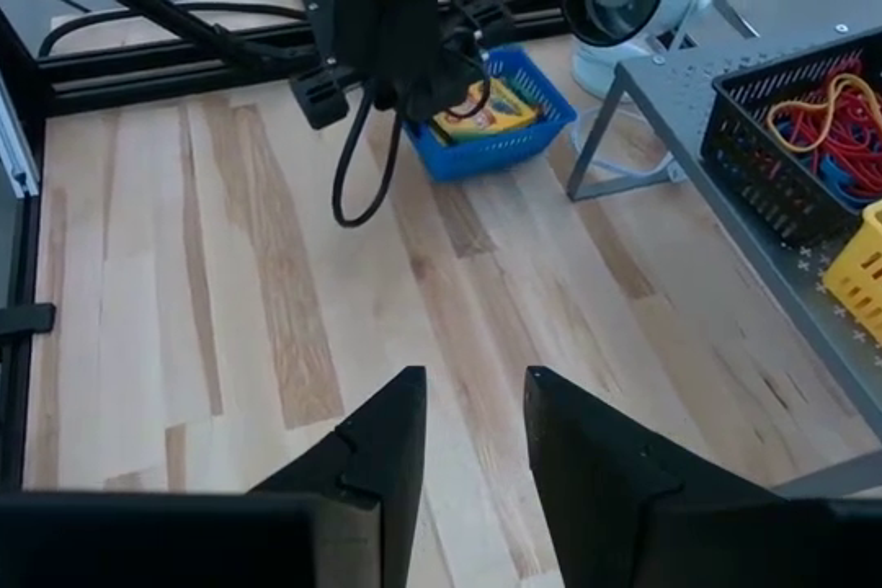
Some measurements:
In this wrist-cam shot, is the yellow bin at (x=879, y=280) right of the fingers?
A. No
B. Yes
B
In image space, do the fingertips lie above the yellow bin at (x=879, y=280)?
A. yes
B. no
B
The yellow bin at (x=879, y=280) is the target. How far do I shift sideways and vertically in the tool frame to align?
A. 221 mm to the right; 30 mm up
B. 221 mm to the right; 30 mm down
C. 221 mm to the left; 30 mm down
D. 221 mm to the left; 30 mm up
B
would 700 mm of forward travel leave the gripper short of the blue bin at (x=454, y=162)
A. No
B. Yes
A
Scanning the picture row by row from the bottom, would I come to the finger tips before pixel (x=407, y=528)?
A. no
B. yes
A
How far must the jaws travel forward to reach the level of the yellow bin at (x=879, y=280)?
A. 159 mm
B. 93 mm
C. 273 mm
A
